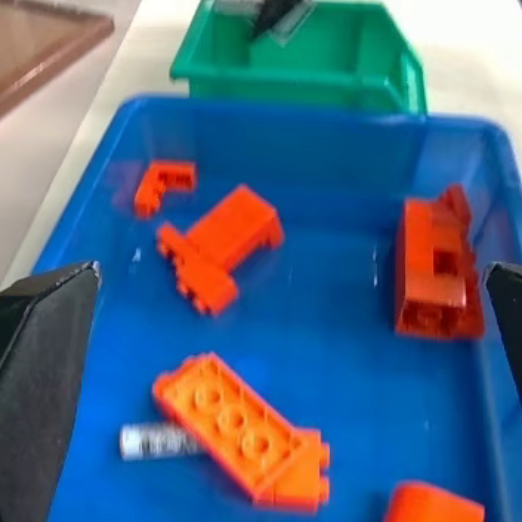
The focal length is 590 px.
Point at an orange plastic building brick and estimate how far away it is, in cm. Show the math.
Pixel: (244, 428)
Endpoints: (218, 464), (272, 409)
Apparent size = √((272 − 218)² + (464 − 409)²) = 77 px
Actual size ≈ 3.0 cm
Distance from the camera = focal length × actual size ÷ apparent size = 590 × 3.0 ÷ 77 = 23.0 cm
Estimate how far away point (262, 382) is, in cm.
27.2
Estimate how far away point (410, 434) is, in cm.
25.4
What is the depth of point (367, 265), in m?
0.32
